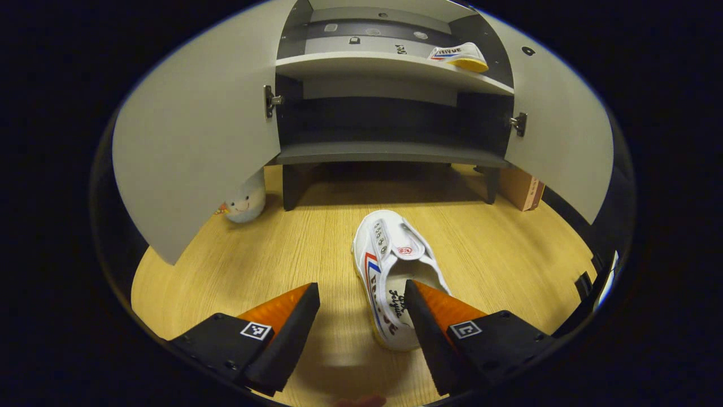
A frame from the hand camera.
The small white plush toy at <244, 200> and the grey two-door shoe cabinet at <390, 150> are 26.8 cm apart.
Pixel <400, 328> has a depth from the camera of 11.5 cm.
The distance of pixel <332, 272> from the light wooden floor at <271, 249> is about 11.0 cm.
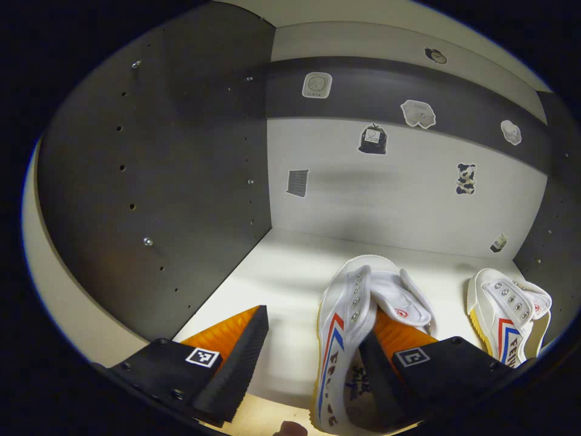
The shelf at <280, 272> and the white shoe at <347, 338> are 15.1 cm apart.
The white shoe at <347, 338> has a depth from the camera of 9.8 cm.
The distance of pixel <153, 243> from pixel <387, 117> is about 30.1 cm.
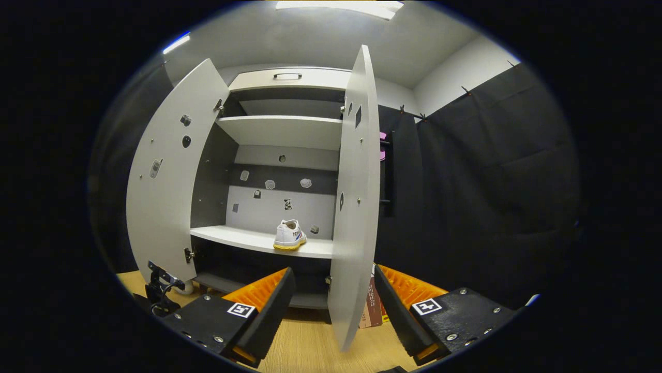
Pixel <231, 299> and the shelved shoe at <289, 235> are 33.3 cm apart.
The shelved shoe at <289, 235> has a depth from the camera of 40.3 cm.
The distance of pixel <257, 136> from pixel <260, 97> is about 19.7 cm.
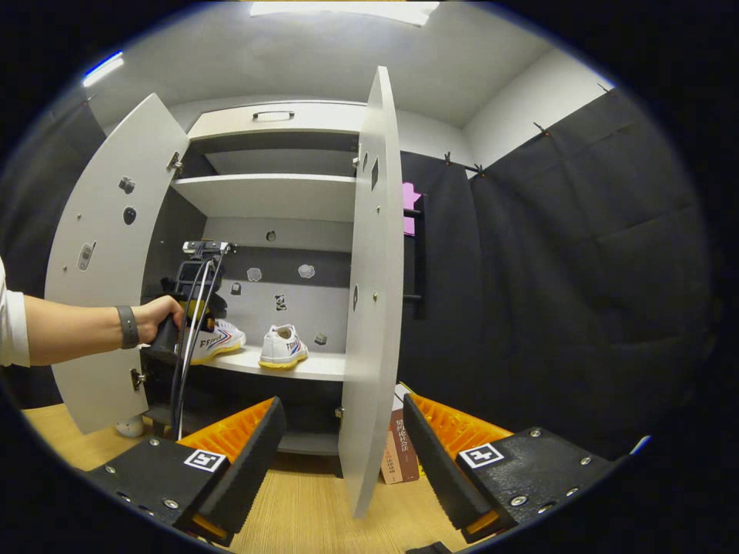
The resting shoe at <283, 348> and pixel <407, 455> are 35.4 cm apart.
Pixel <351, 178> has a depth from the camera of 52.1 cm.
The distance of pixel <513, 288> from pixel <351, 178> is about 77.7 cm.
